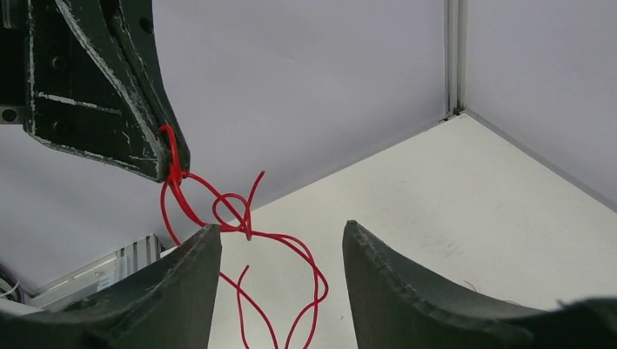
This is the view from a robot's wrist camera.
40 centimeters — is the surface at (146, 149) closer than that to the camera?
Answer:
yep
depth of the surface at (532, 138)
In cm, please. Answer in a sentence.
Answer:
Along the camera's viewing axis, the surface at (532, 138) is 69.9 centimeters out.
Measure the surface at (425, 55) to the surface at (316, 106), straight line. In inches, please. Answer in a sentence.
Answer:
Between the surface at (425, 55) and the surface at (316, 106), the distance is 9.6 inches.
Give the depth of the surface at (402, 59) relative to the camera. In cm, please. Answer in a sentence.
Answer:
From where the picture was taken, the surface at (402, 59) is about 75.7 centimeters away.
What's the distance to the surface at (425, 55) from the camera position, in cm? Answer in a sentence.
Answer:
The distance from the camera to the surface at (425, 55) is 77.0 centimeters.
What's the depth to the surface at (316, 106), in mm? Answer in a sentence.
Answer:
Seen from the camera, the surface at (316, 106) lies at a depth of 742 millimeters.
